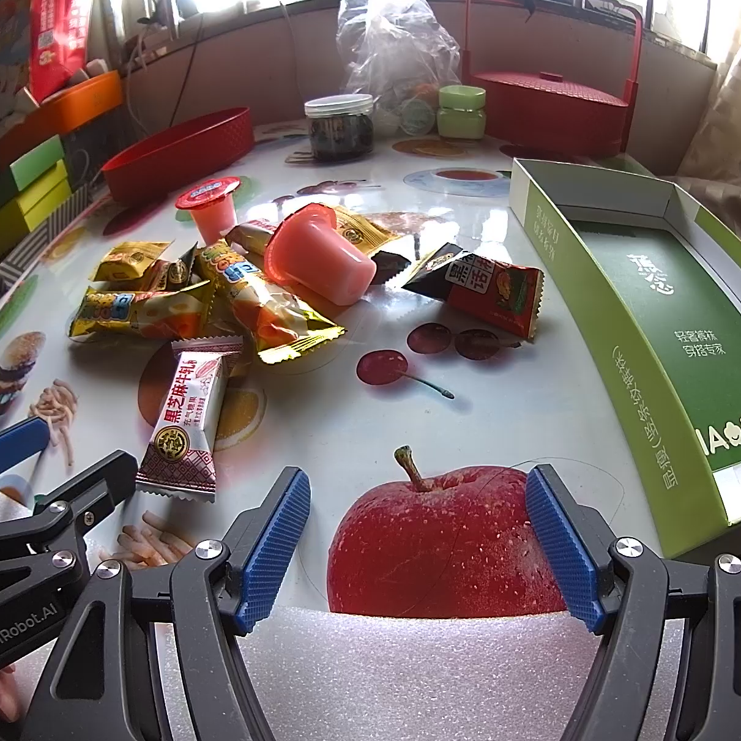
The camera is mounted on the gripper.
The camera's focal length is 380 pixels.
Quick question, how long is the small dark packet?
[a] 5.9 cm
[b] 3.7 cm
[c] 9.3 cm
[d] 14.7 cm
[a]
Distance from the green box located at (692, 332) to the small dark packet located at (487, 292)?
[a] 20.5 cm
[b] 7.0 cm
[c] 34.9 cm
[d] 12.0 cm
[d]
